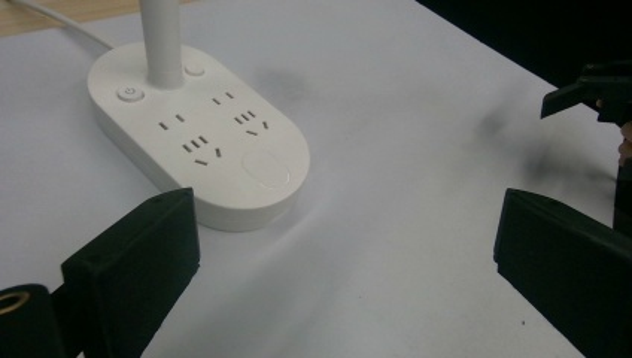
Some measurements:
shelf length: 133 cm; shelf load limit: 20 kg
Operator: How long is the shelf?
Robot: 133 cm
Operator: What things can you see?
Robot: White power strip base with a post, white cable, black gripper jaws, another dark gripper, part of a hand
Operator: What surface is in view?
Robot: It's a plain, pale white or grey tabletop or sheet.
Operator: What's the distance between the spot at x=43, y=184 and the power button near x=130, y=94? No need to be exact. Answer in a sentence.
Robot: Taking depth into account, the spot at x=43, y=184 and the power button near x=130, y=94 are 8 centimeters apart.
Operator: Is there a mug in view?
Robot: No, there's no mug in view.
